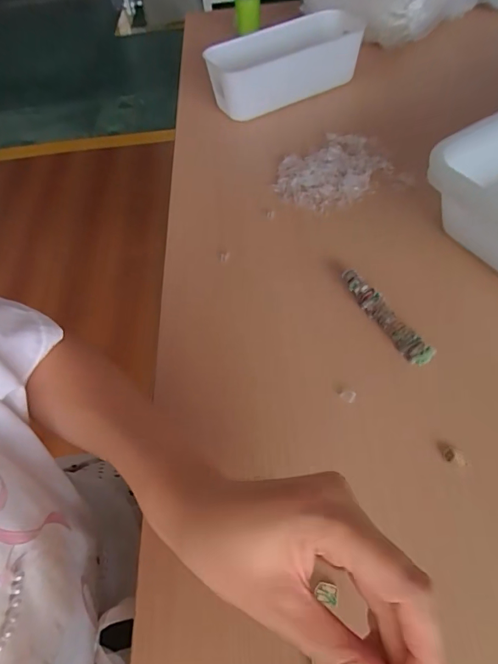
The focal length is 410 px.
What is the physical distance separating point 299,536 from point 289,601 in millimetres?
28

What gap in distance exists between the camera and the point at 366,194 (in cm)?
46.4

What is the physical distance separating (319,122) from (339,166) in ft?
0.541

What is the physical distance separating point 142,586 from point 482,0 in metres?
0.965

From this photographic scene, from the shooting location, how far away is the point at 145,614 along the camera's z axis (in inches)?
9.96

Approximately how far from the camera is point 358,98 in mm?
615

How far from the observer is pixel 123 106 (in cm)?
206.3

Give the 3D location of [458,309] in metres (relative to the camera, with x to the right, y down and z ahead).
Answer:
(0.189, -0.020, 0.368)

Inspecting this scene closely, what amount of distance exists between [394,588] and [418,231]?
0.356 metres

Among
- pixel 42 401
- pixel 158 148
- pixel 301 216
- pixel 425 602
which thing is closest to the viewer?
pixel 425 602

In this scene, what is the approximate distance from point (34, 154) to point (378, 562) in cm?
228.0

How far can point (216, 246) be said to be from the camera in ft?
1.406

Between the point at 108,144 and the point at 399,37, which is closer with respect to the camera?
the point at 399,37

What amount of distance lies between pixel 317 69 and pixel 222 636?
0.667 metres

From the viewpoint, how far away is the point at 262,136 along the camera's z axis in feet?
2.001

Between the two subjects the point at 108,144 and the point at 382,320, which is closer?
the point at 382,320

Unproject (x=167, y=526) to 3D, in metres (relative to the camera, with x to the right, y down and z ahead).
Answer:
(-0.041, 0.099, 0.206)

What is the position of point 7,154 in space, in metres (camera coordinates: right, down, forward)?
(-1.127, -0.828, 1.938)

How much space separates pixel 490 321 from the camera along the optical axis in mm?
355

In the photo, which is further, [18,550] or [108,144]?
[108,144]

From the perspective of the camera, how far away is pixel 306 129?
0.607 meters

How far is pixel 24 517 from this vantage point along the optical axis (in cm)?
23.2

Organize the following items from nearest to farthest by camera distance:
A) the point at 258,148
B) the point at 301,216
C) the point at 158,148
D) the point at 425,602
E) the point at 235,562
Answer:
1. the point at 425,602
2. the point at 235,562
3. the point at 301,216
4. the point at 258,148
5. the point at 158,148
